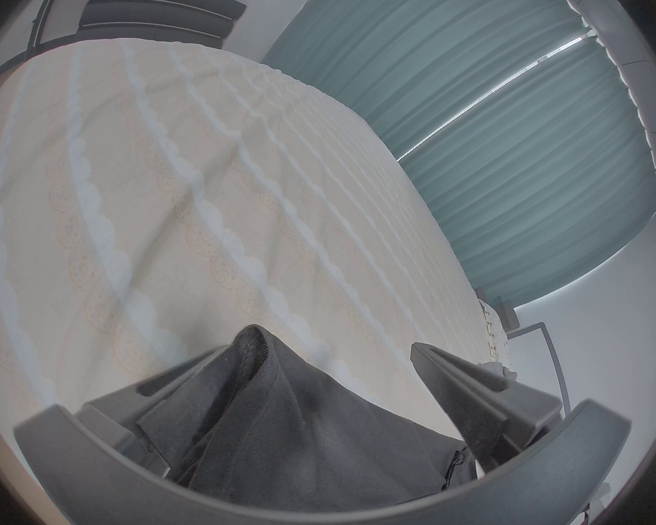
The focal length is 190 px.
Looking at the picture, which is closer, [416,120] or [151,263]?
[151,263]

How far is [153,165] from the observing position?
0.11 meters

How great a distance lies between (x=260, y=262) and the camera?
5.87 inches

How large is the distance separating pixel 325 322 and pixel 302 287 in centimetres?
3.8

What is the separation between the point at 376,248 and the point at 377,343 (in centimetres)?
15.1

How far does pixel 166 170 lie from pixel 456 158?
5.210 ft

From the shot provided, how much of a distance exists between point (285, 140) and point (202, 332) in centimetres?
27.5

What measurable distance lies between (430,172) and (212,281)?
155.2 cm

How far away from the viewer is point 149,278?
0.285ft

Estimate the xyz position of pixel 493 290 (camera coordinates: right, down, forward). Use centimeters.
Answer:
(151.6, 26.7, 143.1)

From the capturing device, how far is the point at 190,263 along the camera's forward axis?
0.11m

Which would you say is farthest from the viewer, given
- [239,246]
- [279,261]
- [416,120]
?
[416,120]

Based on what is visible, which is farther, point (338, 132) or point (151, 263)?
point (338, 132)

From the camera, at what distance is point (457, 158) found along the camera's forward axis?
1105 mm

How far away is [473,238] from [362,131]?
1.21m

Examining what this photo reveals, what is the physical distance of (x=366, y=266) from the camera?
10.24 inches

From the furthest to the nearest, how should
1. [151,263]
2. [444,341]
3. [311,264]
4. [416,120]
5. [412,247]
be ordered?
[416,120] > [412,247] > [444,341] > [311,264] > [151,263]

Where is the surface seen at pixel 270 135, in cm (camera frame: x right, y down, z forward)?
(-8.0, -18.0, 23.3)

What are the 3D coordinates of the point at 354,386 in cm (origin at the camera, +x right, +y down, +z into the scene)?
(2.6, 11.8, 16.4)

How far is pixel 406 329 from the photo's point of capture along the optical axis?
272 mm

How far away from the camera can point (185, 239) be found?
0.366ft

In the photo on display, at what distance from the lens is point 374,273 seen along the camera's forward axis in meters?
0.27

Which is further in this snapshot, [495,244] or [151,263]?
[495,244]
